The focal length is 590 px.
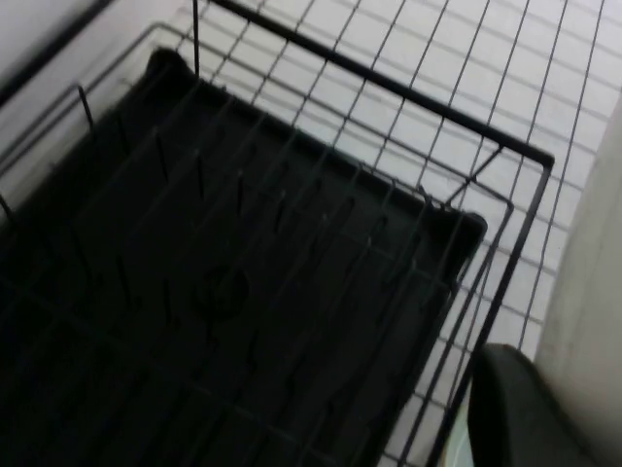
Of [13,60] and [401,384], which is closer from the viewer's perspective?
[13,60]

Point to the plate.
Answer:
(595,291)

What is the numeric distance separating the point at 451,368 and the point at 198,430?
0.19 metres

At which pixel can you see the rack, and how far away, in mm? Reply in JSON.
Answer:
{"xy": [224, 264], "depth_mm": 409}

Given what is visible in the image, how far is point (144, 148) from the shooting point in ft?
1.39

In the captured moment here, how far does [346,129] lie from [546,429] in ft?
1.40

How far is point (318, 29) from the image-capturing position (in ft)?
1.72

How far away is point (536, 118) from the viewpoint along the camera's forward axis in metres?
0.53

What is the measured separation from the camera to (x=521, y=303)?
0.47 m

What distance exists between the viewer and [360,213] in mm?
446

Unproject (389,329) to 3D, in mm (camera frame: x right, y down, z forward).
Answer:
(53, 63, 411)

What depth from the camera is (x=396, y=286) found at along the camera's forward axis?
42.7 cm

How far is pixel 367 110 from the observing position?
1.661 feet

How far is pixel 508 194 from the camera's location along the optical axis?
1.629 feet

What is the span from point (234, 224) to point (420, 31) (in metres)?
0.27

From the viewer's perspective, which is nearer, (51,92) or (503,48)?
(51,92)

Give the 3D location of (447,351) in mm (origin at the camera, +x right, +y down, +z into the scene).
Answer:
(98, 82, 433)

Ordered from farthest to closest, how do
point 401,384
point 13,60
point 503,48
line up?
point 503,48 > point 401,384 > point 13,60

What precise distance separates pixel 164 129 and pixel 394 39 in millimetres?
229
